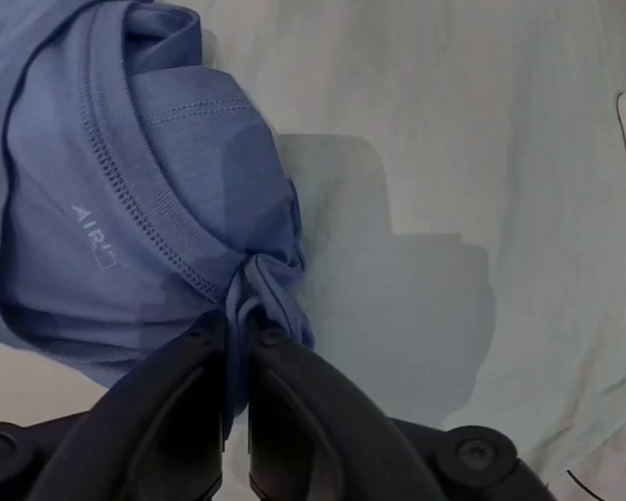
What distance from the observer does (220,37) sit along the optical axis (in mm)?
127

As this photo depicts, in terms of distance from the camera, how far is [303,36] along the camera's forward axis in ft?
0.426

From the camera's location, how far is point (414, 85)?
0.450 feet

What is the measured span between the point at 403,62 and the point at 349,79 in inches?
1.14

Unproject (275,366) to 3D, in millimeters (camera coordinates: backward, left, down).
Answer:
(-84, 9, 30)

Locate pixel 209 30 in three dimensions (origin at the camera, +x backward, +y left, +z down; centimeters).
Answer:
(-12.7, 4.6, -10.2)

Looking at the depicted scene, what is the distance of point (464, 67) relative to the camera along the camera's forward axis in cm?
14.0

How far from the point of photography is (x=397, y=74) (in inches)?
5.36

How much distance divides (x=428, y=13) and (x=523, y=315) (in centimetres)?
15.5

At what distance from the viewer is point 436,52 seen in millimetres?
138

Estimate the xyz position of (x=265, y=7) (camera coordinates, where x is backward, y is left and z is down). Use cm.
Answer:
(-12.4, 1.8, -11.0)

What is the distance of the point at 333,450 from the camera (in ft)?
0.198

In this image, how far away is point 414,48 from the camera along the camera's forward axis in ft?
0.447

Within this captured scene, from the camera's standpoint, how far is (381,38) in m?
0.133
